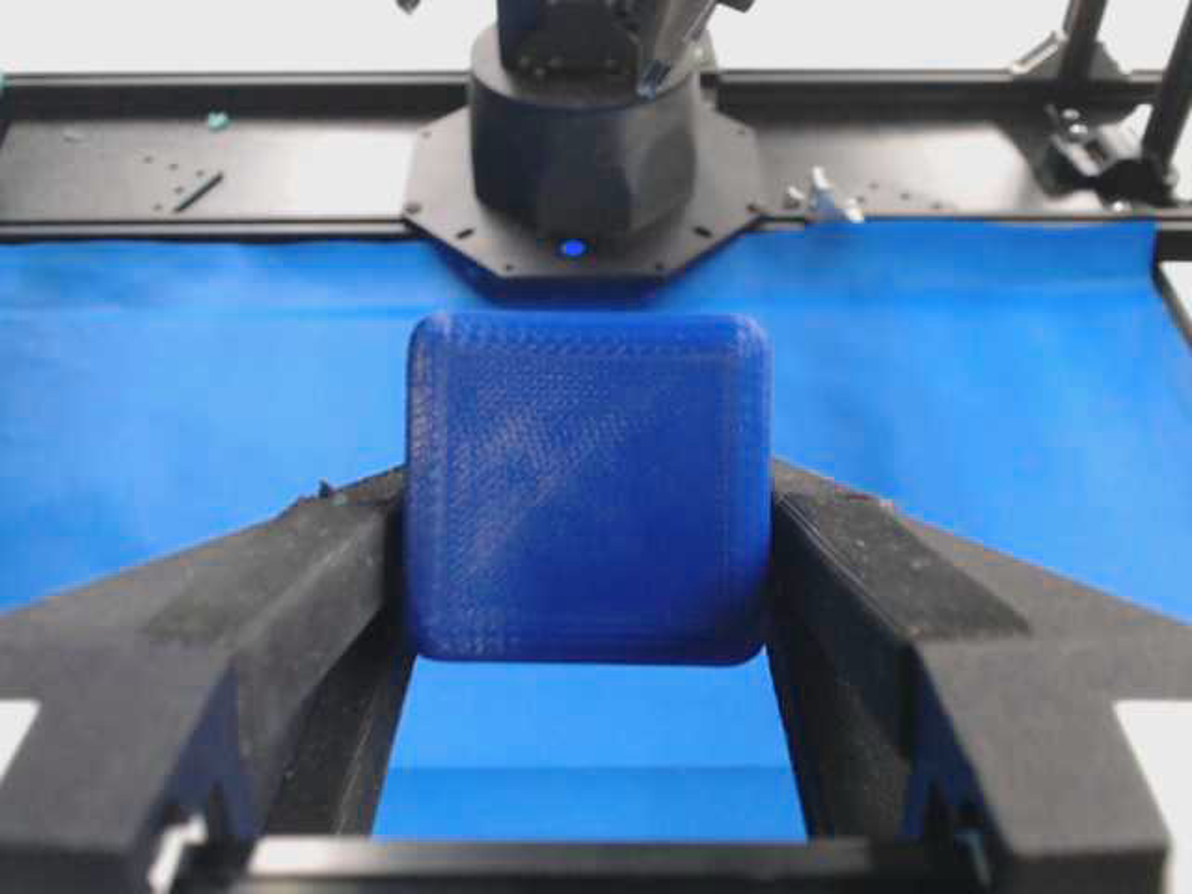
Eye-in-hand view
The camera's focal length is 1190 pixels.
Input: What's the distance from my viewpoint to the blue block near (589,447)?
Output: It's roughly 5.4 in from the lens.
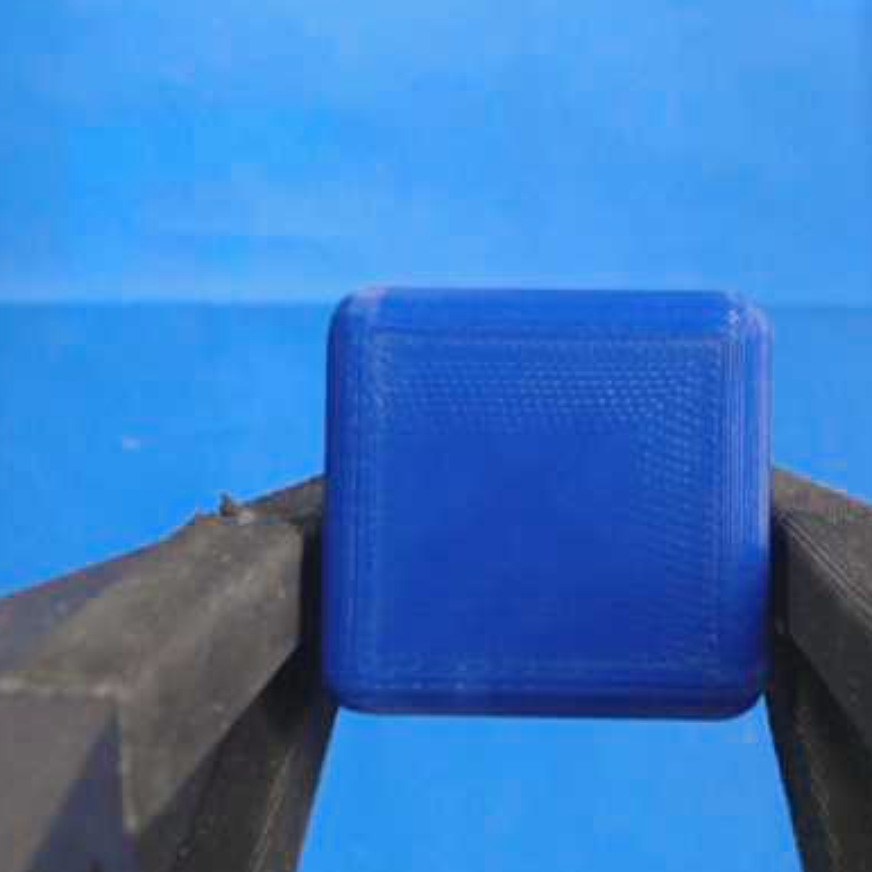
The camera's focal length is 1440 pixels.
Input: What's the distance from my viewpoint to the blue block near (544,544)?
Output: It's roughly 5.3 in from the lens.
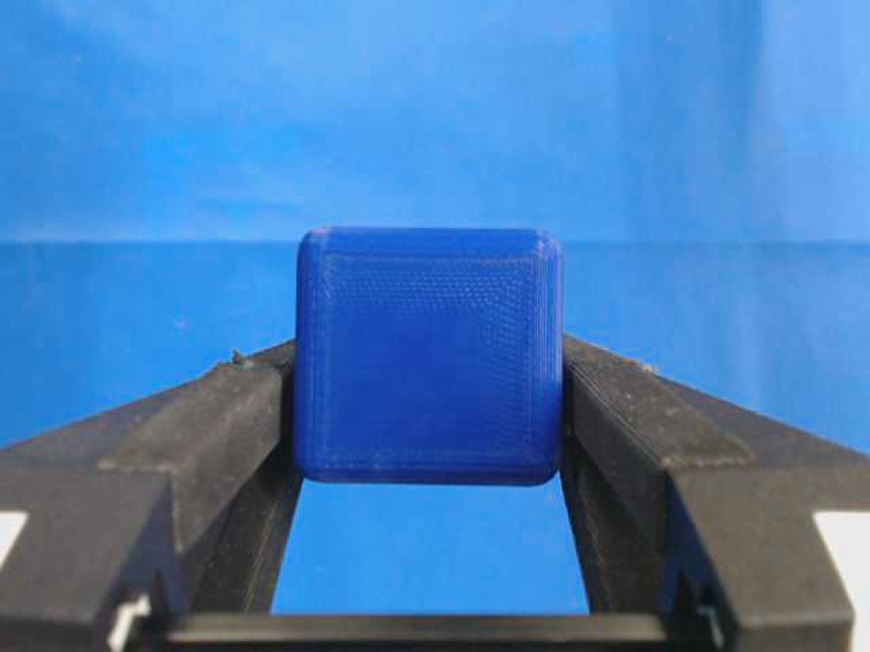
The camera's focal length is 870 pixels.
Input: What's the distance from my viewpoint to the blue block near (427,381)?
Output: It's roughly 5.3 in from the lens.
